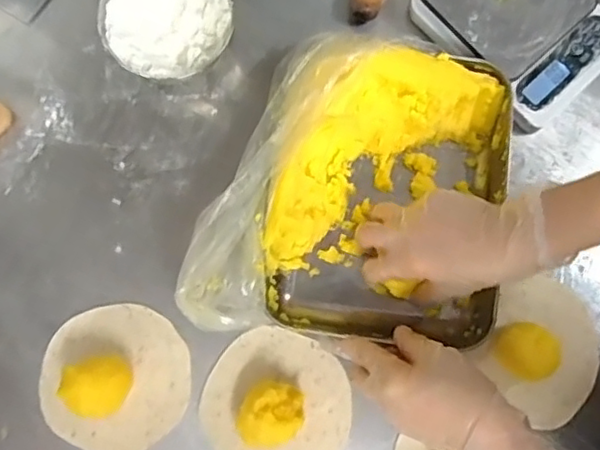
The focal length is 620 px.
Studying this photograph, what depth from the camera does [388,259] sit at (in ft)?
1.616

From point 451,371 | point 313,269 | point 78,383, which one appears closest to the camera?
point 451,371

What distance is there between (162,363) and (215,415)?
0.064 m

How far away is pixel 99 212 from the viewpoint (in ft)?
1.848

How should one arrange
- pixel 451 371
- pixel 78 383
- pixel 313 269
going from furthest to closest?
pixel 313 269, pixel 78 383, pixel 451 371

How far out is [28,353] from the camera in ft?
1.805

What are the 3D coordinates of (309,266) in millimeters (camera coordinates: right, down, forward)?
(9, 37, 550)

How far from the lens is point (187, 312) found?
1.658 ft

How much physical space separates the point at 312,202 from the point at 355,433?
20.1cm

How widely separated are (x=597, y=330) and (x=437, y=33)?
0.303 m

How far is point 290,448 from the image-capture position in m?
0.524

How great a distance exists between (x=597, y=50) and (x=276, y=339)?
39.7cm

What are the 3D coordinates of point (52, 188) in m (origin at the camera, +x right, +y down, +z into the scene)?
(-0.224, -0.033, 0.566)

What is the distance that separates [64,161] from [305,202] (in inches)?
8.97

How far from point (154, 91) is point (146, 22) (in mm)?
62

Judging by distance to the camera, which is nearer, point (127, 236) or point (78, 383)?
point (78, 383)

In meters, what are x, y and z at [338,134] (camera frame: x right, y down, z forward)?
(0.035, -0.081, 0.549)

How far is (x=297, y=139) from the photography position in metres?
0.496

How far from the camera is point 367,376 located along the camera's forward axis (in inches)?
18.51

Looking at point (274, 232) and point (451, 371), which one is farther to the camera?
point (274, 232)

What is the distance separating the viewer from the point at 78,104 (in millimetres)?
580

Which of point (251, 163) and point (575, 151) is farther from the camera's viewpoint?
point (575, 151)

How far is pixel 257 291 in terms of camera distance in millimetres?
496
